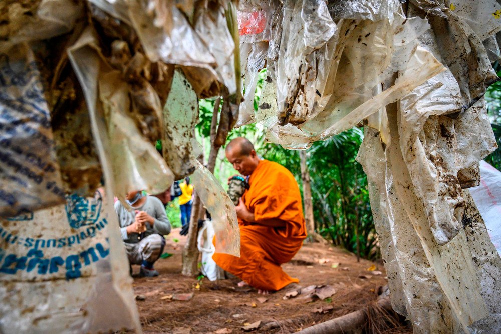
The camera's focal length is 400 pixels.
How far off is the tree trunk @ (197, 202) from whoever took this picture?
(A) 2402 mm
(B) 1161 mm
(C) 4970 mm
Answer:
A
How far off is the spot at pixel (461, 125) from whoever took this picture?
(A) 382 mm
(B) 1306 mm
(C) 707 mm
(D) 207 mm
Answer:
B
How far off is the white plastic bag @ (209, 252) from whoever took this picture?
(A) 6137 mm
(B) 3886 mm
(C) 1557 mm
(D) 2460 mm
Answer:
D
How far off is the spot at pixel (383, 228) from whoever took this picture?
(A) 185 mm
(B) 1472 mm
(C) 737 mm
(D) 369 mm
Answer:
B
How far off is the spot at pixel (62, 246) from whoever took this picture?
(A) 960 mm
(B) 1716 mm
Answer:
A
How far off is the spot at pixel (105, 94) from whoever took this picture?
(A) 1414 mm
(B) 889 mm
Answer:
B
